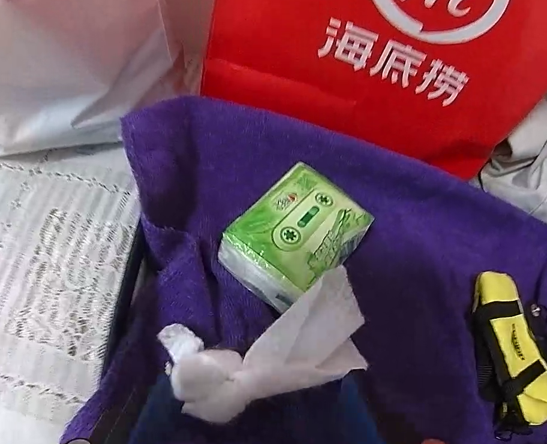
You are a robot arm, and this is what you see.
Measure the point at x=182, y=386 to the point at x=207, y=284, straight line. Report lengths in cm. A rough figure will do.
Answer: ~5 centimetres
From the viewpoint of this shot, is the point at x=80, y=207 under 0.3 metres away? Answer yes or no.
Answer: Yes
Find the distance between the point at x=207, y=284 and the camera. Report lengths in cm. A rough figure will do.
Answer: ~17 centimetres
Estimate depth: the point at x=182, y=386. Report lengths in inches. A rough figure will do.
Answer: ~5 inches
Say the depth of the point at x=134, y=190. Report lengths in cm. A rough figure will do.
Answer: ~21 centimetres
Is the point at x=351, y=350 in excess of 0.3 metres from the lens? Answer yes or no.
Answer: No
